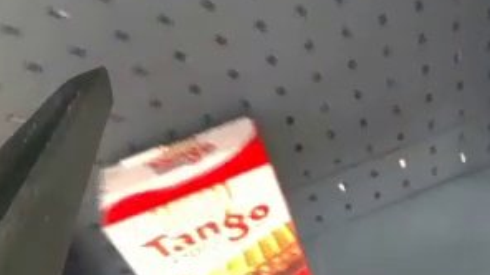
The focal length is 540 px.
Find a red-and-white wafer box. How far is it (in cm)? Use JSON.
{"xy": [212, 232], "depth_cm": 32.7}
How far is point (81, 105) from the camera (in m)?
0.109
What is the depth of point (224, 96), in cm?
34.3
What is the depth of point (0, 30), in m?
0.280
